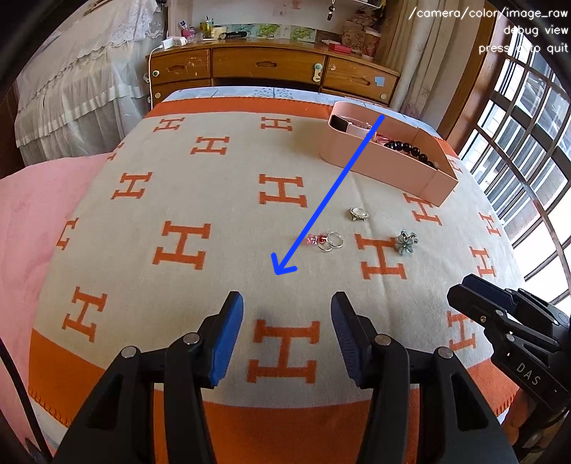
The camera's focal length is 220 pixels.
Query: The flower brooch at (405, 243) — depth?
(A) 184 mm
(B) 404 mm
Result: A
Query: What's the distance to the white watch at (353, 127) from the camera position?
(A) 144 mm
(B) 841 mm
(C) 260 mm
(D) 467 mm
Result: C
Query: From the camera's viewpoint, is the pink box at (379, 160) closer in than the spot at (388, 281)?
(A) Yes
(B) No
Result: B
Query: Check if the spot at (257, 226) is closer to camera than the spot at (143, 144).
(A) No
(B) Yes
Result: B
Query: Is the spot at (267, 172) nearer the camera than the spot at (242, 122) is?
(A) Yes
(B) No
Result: A
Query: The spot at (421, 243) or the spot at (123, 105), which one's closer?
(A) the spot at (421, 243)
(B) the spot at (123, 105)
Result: A
